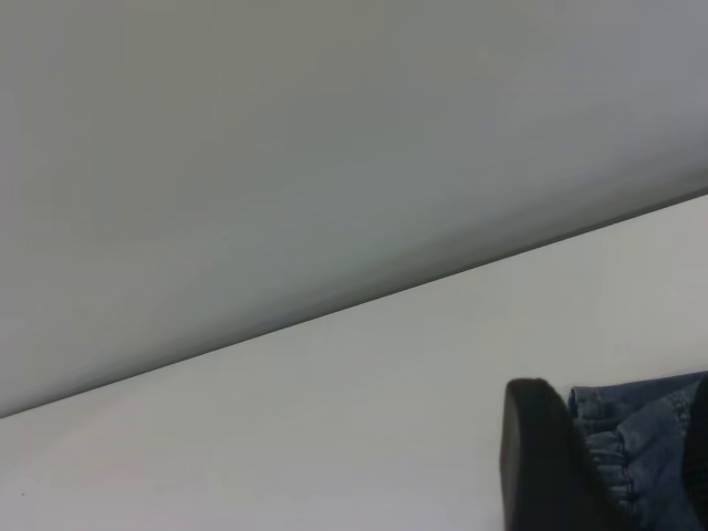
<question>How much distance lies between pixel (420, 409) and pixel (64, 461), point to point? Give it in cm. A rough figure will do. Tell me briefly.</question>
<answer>Measured in 3D, the distance from pixel (420, 409) to pixel (64, 461) is 27 cm.</answer>
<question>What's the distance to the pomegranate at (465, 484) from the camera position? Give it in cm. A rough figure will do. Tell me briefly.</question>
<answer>I can't see the pomegranate here.</answer>
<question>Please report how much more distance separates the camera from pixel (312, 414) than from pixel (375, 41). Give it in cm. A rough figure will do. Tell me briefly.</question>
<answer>Pixel (312, 414) is farther from the camera than pixel (375, 41) by 8 cm.</answer>
